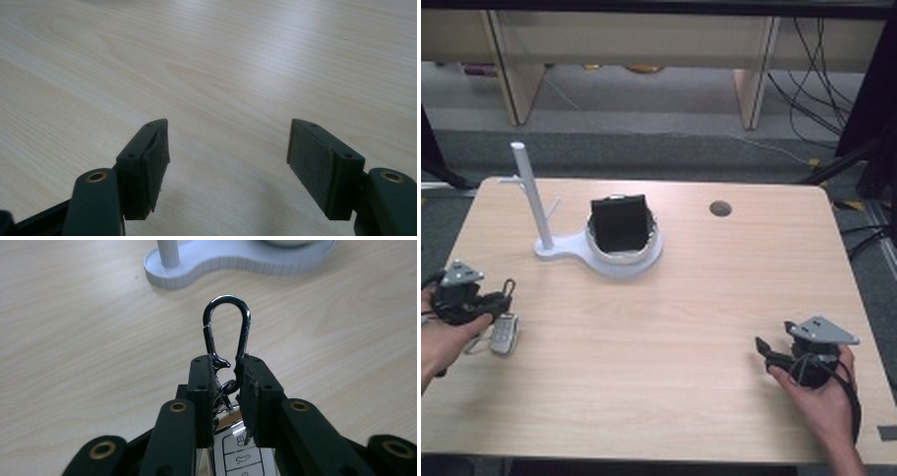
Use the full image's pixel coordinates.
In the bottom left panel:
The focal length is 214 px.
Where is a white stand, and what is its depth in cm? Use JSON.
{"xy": [236, 265], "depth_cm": 24.7}
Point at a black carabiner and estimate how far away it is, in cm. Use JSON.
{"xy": [226, 330], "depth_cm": 20.9}
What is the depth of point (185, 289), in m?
0.236
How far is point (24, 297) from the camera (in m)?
0.230
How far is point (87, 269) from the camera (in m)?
0.253
